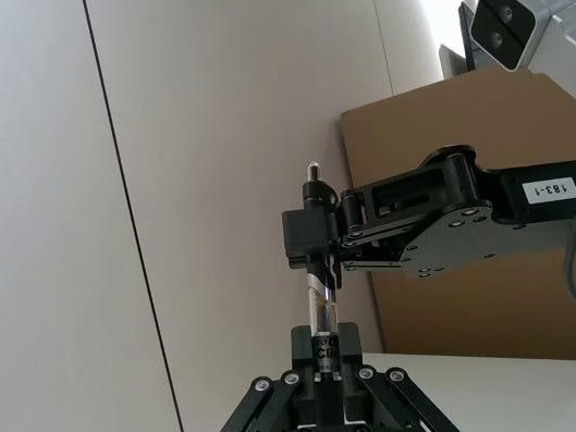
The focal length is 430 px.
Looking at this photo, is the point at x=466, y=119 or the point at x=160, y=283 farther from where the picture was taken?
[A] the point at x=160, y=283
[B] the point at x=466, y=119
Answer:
B
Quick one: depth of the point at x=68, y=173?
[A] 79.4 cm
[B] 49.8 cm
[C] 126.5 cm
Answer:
B
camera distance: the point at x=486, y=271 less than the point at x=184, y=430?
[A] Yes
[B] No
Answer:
B
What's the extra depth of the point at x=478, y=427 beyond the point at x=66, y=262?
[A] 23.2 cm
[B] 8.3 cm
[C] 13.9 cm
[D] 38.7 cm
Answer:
C
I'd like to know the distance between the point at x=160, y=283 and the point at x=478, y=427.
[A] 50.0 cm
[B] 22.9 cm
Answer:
A
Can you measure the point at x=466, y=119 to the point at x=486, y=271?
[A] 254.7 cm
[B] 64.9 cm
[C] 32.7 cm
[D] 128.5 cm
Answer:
C
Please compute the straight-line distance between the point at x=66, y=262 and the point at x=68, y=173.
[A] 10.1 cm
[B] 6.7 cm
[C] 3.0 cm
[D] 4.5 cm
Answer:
A
